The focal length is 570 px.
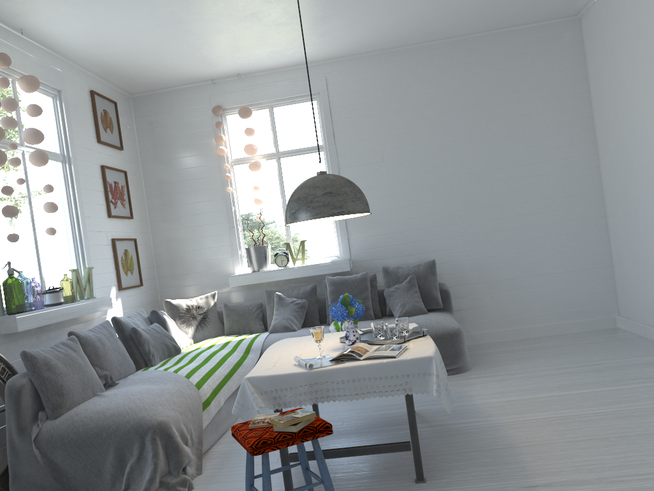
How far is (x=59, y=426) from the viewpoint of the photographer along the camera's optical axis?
147 inches

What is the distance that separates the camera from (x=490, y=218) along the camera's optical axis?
6.81 meters

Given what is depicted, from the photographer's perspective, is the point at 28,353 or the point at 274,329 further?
the point at 274,329

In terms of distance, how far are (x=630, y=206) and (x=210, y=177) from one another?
15.9 ft

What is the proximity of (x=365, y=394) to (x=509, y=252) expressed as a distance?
4190 millimetres

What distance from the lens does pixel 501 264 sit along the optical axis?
6.82 meters

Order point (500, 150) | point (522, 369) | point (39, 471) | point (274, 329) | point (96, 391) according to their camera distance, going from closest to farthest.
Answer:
point (39, 471) → point (96, 391) → point (522, 369) → point (274, 329) → point (500, 150)

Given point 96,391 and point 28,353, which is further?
point 96,391

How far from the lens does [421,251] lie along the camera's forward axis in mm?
6917

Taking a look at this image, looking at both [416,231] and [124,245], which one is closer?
[124,245]

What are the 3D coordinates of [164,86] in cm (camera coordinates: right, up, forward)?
(-204, 212, 710)

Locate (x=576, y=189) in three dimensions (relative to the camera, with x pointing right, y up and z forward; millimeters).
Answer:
(2949, 782, 6697)

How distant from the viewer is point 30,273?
4.89 meters

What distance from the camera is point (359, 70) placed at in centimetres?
693

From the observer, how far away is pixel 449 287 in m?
6.89

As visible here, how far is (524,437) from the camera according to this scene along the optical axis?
368 cm

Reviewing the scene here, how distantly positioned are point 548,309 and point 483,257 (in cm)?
98

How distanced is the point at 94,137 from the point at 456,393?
4607 mm

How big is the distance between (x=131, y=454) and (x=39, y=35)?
3.88 meters

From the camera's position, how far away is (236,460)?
400cm

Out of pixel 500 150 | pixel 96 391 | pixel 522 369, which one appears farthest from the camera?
pixel 500 150

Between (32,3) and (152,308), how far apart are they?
3660 mm

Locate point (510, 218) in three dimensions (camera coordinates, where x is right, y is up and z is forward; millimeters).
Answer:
(2202, 449, 6790)
